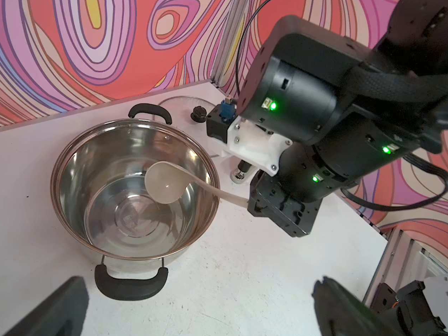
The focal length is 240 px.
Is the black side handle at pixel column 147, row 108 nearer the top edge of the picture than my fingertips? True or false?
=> True.
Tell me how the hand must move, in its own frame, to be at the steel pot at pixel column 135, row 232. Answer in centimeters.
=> Move the gripper 12.3 cm left, 22.8 cm down and 27.1 cm forward.
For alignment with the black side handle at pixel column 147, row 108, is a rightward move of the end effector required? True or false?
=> false
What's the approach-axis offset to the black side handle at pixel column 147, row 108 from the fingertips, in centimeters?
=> Still 41.5 cm.
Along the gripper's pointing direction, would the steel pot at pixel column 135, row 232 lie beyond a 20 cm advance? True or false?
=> true
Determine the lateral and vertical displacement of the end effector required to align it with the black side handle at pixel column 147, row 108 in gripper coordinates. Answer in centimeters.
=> Shift 11.1 cm left and 4.9 cm down.
